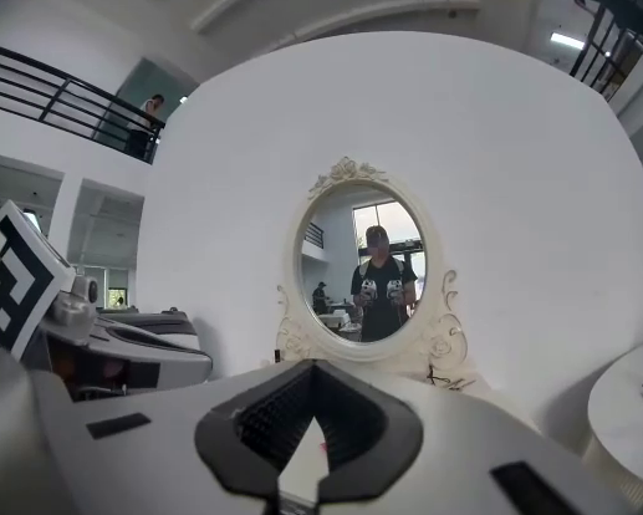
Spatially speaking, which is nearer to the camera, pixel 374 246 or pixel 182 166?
pixel 374 246

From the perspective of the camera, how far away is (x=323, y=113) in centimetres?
76.2

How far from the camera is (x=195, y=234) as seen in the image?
1014mm

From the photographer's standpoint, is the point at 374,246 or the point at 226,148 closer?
the point at 374,246

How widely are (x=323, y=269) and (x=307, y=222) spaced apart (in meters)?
0.196

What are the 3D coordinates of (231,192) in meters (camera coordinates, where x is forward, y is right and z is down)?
(0.918, -0.472, -0.353)

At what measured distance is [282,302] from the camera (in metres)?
0.701

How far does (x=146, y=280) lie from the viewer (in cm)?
132.7

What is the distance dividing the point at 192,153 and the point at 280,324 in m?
1.512

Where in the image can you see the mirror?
(368, 269)

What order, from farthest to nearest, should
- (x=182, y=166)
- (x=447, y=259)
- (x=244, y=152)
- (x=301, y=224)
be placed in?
(x=182, y=166) → (x=244, y=152) → (x=301, y=224) → (x=447, y=259)

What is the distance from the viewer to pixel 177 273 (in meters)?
1.066

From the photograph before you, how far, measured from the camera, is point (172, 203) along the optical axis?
124.3 cm

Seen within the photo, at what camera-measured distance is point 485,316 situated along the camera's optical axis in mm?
446

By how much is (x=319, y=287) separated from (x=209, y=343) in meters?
0.710

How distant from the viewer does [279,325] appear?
2.280ft

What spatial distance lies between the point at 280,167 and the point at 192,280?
2.674ft

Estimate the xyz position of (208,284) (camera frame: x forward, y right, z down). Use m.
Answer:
(0.905, -0.607, 0.138)
